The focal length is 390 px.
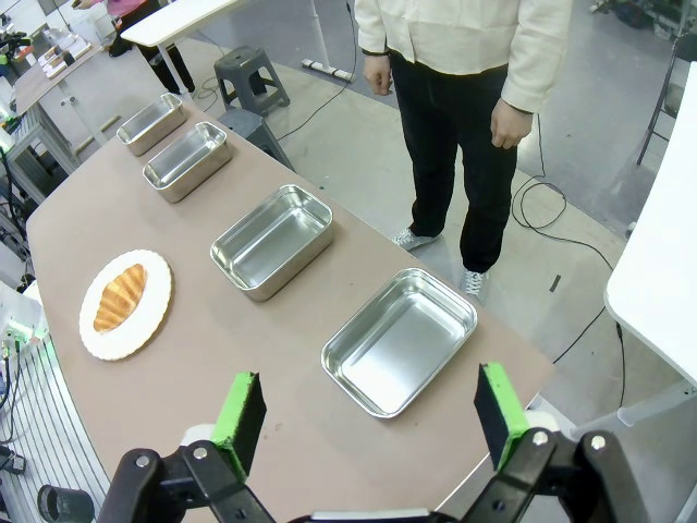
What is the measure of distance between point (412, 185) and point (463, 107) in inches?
38.99

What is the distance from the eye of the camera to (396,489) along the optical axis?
0.43m

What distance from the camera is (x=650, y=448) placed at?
102.0 cm

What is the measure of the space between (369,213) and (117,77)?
3.19 metres

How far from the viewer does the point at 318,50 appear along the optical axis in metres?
2.71

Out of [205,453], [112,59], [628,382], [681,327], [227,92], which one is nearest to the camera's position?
[205,453]

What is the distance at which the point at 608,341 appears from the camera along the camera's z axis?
4.190 ft

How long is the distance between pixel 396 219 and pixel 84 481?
1532 millimetres

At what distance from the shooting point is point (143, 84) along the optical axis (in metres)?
2.84

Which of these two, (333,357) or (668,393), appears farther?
(668,393)

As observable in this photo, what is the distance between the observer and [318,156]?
206.5 centimetres

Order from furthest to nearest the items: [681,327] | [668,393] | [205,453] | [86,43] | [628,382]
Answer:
[86,43] > [628,382] > [668,393] > [681,327] > [205,453]

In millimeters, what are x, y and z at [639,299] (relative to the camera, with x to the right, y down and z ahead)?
(449, 46, 492)

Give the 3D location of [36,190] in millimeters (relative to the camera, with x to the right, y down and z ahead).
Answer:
(-1662, -421, 1595)

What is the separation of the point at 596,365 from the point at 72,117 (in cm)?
440.4

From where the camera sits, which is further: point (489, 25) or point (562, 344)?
point (562, 344)

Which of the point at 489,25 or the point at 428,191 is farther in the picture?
the point at 428,191

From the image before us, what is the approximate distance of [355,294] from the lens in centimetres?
57.8

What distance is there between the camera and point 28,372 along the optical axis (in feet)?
2.56

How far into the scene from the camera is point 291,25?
3103 mm

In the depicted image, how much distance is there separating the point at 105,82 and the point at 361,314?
4098mm

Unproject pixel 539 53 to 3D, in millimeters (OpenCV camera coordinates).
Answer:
(359, -406, 606)

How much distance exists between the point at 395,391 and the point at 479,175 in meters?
0.75
